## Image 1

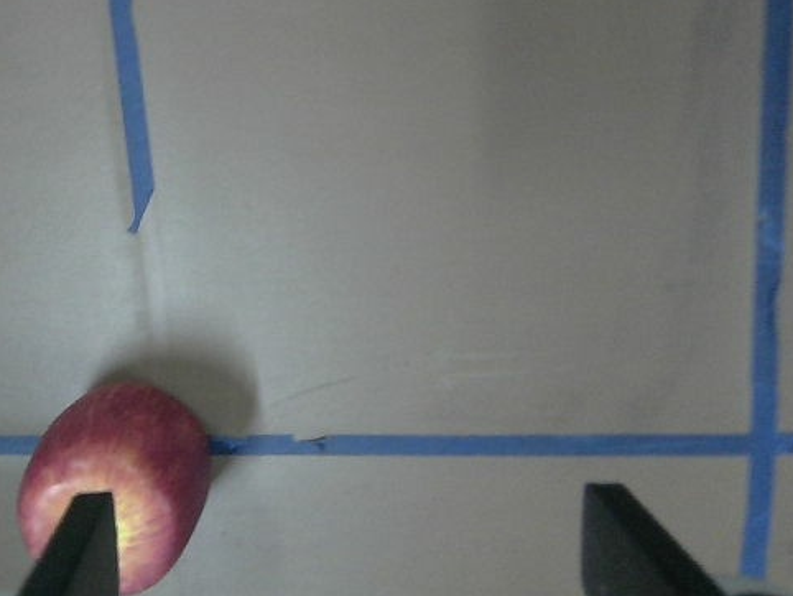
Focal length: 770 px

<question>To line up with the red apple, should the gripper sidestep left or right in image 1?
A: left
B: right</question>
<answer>A</answer>
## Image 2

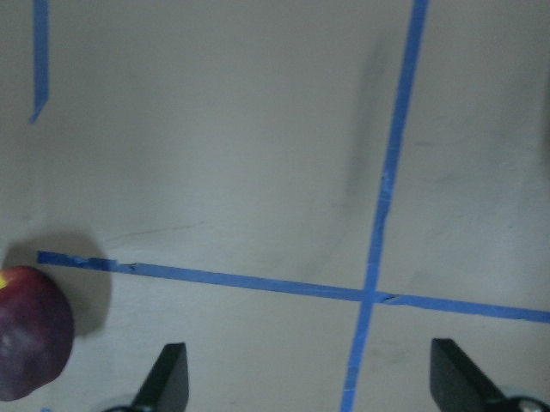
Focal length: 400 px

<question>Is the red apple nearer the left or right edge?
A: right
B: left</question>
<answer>B</answer>
